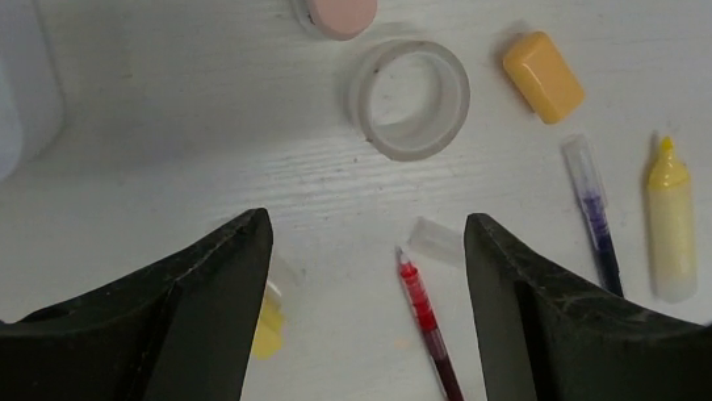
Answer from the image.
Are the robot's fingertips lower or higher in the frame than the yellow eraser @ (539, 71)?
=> The robot's fingertips are lower in the frame.
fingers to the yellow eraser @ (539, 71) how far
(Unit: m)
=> Around 0.124 m, I'd say.
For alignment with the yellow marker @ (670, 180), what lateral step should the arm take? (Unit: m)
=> Looks like 0.159 m right.
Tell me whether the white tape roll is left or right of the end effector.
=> Right for the white tape roll.
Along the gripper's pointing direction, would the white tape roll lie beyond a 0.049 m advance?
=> yes
